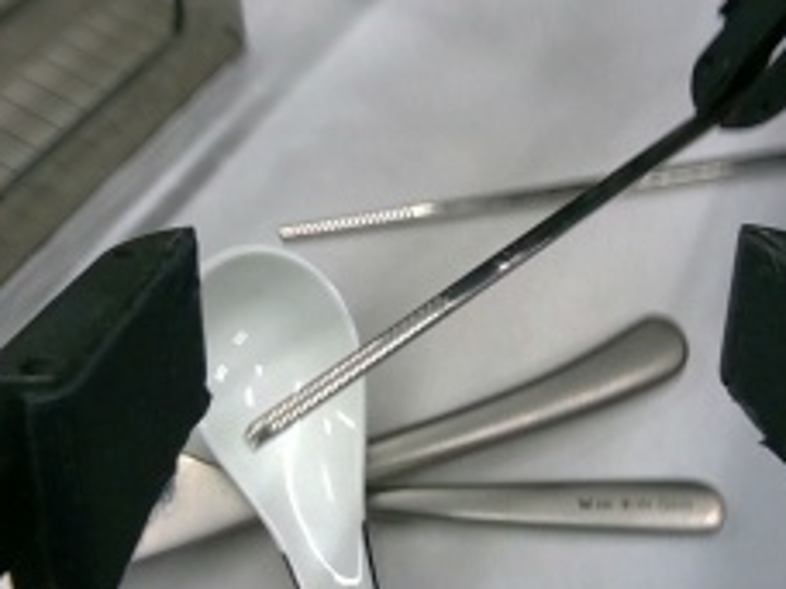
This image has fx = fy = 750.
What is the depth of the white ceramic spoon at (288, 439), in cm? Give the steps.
True size: about 3.5 cm
Edge pixels: (210, 447), (364, 433)
Size in the image = sqrt((364 - 210)^2 + (447 - 433)^2) = 155 px
Distance = focal length * true size / size in the image = 750 * 3.5 / 155 = 16.9 cm
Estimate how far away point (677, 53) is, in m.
0.287
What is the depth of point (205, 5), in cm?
23.4
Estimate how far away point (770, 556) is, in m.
0.186
